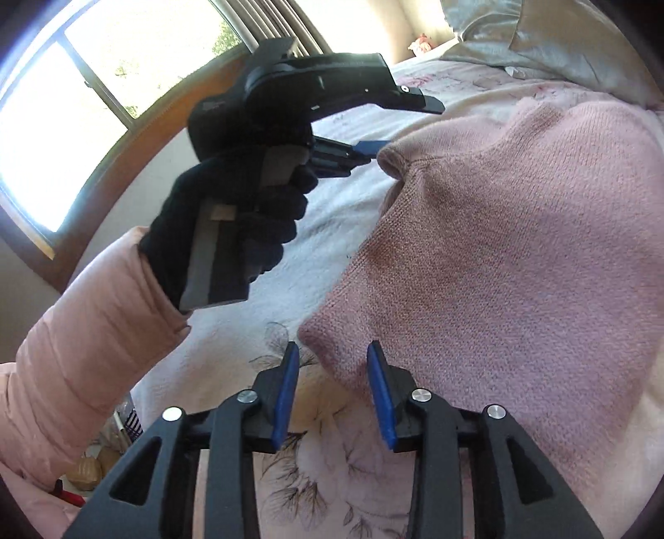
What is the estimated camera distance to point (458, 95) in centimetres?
32.1

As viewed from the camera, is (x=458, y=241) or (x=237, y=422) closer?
(x=237, y=422)

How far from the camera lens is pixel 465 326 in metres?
0.117

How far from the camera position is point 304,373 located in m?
0.171

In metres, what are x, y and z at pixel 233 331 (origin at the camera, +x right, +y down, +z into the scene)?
(-0.092, 0.047, 0.222)

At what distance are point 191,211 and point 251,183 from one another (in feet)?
0.127

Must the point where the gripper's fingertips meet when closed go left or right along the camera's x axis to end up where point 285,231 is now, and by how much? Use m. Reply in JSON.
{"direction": "left", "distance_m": 0.030}

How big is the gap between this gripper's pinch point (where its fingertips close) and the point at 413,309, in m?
0.048

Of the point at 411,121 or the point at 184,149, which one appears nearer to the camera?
the point at 411,121

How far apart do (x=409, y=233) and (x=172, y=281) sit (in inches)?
5.86

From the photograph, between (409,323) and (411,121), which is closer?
(409,323)

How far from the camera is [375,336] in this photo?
134 mm

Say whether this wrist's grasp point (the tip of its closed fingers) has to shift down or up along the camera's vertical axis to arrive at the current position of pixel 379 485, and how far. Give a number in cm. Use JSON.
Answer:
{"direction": "down", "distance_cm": 7.9}

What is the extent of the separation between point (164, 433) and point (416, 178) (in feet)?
0.601

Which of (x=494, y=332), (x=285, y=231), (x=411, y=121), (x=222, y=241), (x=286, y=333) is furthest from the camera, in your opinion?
(x=411, y=121)

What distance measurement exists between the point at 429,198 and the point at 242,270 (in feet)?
0.399

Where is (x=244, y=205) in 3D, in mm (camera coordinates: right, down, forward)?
(-49, -43, 132)

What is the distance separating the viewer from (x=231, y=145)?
123 mm

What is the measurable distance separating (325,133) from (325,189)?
5.88 inches

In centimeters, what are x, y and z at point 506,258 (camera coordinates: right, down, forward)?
(9.5, -1.3, 11.5)

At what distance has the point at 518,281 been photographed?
0.358 ft

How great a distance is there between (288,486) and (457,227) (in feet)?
0.643

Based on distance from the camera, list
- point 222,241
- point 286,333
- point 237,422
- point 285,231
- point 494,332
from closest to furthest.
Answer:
1. point 237,422
2. point 494,332
3. point 222,241
4. point 285,231
5. point 286,333

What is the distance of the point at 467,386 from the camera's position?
0.343 feet

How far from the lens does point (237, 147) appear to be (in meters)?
0.124

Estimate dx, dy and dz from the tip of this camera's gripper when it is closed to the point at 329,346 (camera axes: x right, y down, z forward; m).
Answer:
(-0.002, -0.002, 0.004)

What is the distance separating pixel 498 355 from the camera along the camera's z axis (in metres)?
0.102
